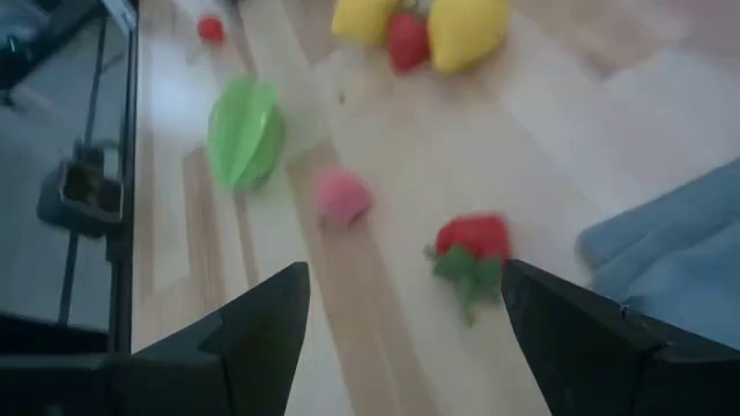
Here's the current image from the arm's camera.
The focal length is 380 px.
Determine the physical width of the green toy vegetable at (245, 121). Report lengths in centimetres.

4.7

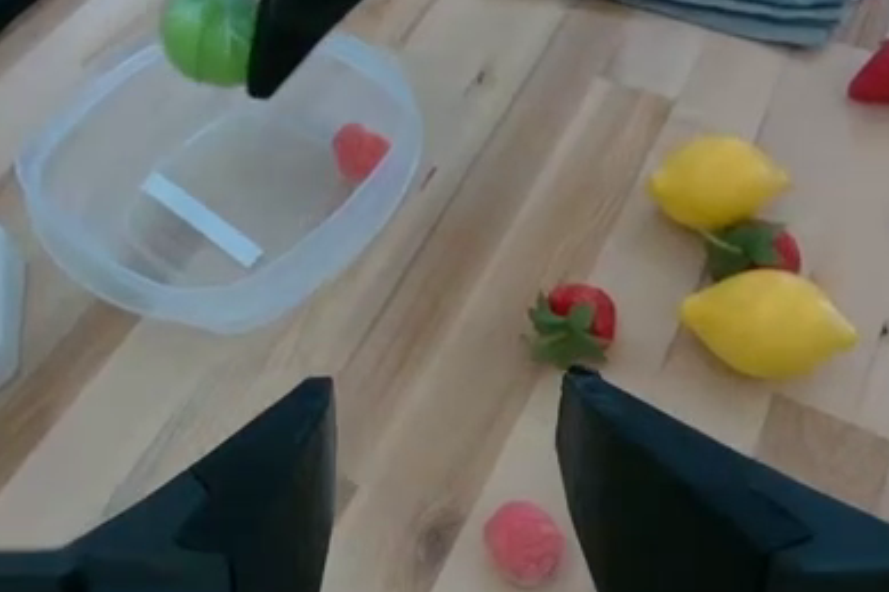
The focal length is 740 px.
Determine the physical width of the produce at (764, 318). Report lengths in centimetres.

4.6

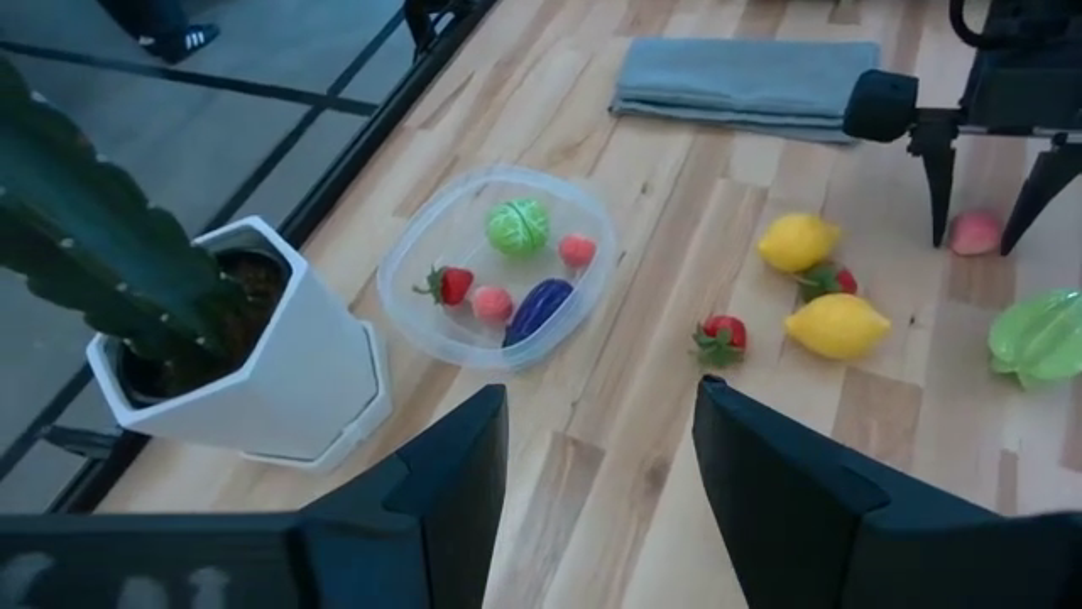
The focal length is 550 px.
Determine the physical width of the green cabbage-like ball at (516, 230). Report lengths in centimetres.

4.9

